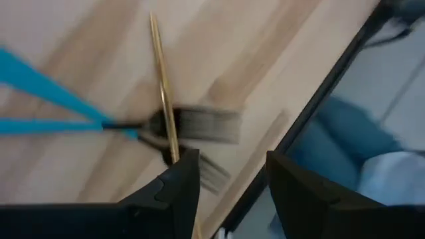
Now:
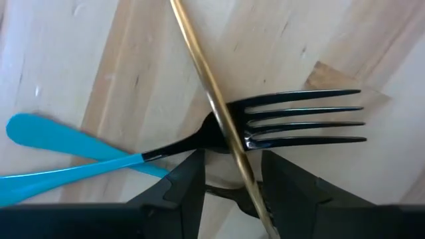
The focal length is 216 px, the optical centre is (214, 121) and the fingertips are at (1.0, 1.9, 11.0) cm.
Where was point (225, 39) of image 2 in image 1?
[172, 49]
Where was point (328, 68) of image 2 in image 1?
[221, 83]
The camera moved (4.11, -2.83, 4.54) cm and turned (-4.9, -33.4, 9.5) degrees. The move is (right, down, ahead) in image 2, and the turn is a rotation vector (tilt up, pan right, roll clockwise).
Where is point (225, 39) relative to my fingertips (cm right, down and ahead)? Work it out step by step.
Same point in image 1: (172, 49)
Lens distortion: small
Without the rotation = (172, 49) rotated by (4.9, 33.4, -9.5) degrees = (289, 21)
Parallax in x = 289 - 225 = 64 px
Pixels from centre = 289 - 214 = 75 px
Depth = (focal length · move right - pixels from centre · move ahead) / parallax = (216 · 4.11 - 75 · 4.54) / 64 = (887.76 - 340.5) / 64 = 547.26 / 64 = 8.6 cm
Right of the camera = (x - centre x) · depth / focal length = (225 - 214) · 8.6 / 216 = 0.4 cm
Down from the camera = (y - centre y) · depth / focal length = (39 - 121) · 8.6 / 216 = -3.3 cm
Offset = (right, down, depth) - fingertips = (0.4, -3.3, 8.6) - (1.0, 1.9, 11.0) = (-0.6, -5.2, -2.4) cm
Would closing now pinch that exact spot? no
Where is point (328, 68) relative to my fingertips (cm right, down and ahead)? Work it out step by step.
Same point in image 1: (221, 83)
Lens distortion: small
Without the rotation = (221, 83) rotated by (4.9, 33.4, -9.5) degrees = (357, 40)
Parallax in x = 357 - 328 = 29 px
Pixels from centre = 357 - 214 = 143 px
Depth = (focal length · move right - pixels from centre · move ahead) / parallax = (216 · 4.11 - 143 · 4.54) / 29 = (887.76 - 649.22) / 29 = 238.54 / 29 = 8.2 cm
Right of the camera = (x - centre x) · depth / focal length = (328 - 214) · 8.2 / 216 = 4.3 cm
Down from the camera = (y - centre y) · depth / focal length = (68 - 121) · 8.2 / 216 = -2.0 cm
Offset = (right, down, depth) - fingertips = (4.3, -2.0, 8.2) - (1.0, 1.9, 11.0) = (3.3, -3.9, -2.8) cm
Would closing now pinch that exact spot? no
